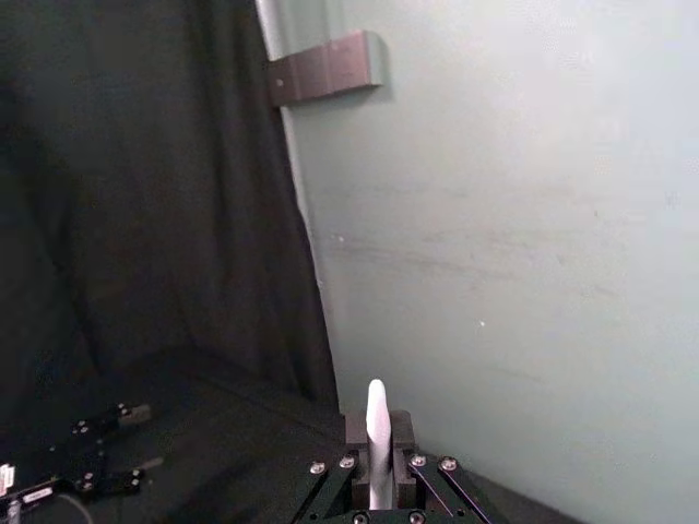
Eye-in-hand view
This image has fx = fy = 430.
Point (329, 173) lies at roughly 90.8 centimeters from the camera.
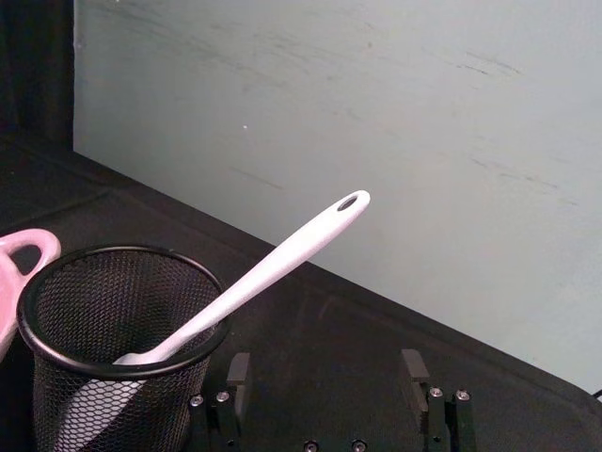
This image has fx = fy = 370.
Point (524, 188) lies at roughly 61.2 centimeters from the camera.
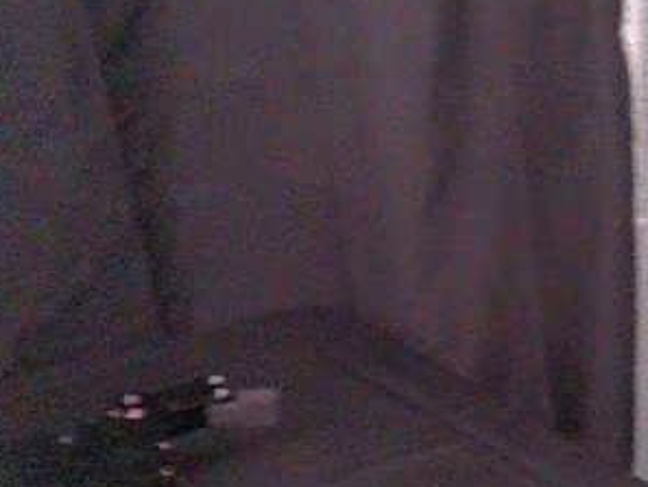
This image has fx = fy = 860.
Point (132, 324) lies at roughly 85.7 centimeters from the camera.
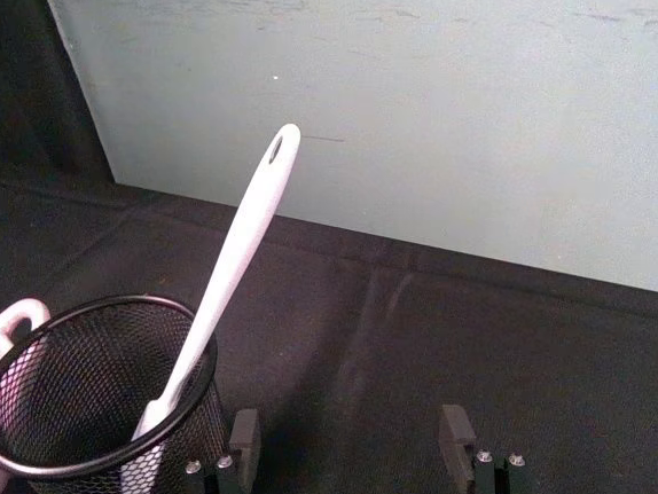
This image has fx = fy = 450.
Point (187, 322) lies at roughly 20.8 centimeters from the camera.
